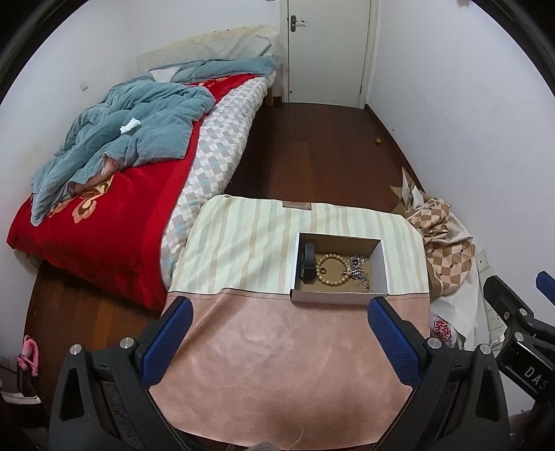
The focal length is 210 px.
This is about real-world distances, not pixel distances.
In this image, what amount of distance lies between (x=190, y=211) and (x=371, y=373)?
21.97 inches

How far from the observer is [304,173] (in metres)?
1.289

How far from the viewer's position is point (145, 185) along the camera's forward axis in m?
0.528

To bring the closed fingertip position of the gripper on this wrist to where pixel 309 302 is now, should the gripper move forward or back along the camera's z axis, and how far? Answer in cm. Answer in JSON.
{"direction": "forward", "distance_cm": 27.1}

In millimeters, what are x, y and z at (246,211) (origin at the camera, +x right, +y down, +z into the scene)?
(-84, -61, 533)

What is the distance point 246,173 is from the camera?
4.245ft

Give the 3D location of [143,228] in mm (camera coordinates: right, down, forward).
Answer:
(-327, -17, 438)

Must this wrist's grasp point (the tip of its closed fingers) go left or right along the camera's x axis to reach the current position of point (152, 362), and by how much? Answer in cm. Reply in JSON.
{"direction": "left", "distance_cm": 5.0}

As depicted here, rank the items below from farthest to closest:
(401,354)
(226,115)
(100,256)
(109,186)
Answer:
(226,115) → (109,186) → (100,256) → (401,354)

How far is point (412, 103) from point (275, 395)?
171.2cm

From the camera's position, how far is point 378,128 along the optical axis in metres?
1.695

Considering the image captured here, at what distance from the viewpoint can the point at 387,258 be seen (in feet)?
1.484

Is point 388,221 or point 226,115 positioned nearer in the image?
point 388,221

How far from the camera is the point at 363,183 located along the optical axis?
49.05 inches

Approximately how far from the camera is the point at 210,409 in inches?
10.91

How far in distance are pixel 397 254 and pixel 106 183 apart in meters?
0.961

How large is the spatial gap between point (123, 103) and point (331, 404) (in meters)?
1.359

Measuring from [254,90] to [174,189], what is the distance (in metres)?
0.961

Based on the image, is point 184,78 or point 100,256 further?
point 184,78

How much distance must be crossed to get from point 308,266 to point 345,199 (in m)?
0.878

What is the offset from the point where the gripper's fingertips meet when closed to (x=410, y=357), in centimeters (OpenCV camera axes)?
(5.3, 1.4, -6.8)

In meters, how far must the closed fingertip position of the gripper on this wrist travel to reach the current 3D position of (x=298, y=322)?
0.283

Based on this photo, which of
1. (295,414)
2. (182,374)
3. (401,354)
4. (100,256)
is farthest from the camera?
(100,256)

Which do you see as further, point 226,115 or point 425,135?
point 425,135

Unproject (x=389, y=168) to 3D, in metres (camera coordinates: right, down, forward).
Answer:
(0.800, -0.486, 1.345)

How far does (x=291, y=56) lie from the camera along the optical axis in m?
1.544

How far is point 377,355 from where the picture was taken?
33.1 centimetres
